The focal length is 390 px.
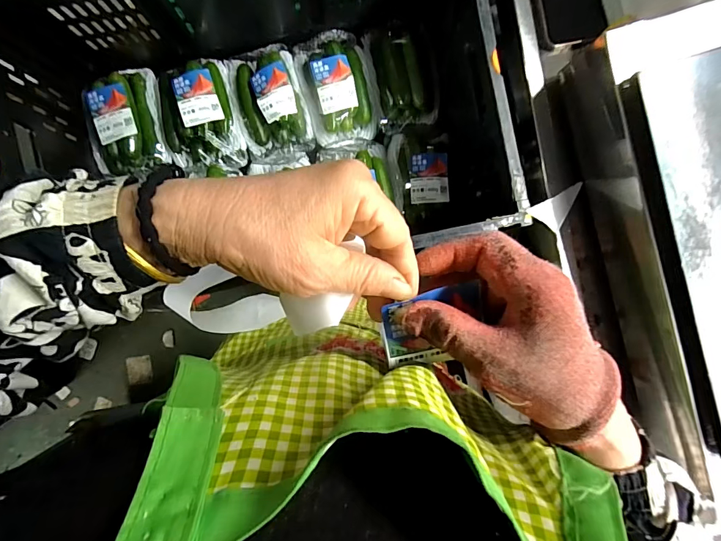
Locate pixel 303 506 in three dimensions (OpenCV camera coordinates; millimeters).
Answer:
(-22, 91, 150)

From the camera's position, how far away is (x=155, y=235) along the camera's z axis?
0.587 ft

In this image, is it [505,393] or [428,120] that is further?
[428,120]

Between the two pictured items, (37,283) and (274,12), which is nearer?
(37,283)

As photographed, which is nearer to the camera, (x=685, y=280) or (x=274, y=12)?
(x=685, y=280)

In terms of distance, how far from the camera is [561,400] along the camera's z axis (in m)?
0.198

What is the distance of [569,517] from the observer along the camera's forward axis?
16.8 centimetres

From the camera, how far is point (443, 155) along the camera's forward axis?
0.607 meters

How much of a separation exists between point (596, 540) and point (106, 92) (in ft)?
2.402

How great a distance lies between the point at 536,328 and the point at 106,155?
2.175 feet

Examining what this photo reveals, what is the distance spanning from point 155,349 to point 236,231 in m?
1.251

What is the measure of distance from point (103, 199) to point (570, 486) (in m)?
0.256

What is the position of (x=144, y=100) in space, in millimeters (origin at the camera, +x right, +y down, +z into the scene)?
(-340, -268, 612)

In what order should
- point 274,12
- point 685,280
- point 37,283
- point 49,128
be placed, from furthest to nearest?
point 274,12, point 49,128, point 685,280, point 37,283

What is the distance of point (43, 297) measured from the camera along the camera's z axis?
7.05 inches

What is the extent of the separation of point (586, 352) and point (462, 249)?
0.083 meters

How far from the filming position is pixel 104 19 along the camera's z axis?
0.508 metres

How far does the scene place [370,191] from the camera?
188mm

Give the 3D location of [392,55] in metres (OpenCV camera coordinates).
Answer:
(0.050, -0.336, 0.607)

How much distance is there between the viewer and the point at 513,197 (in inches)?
18.54

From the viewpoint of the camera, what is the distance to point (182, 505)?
131mm

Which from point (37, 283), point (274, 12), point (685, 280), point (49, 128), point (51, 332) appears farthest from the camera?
point (274, 12)

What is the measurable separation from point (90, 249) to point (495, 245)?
200 mm
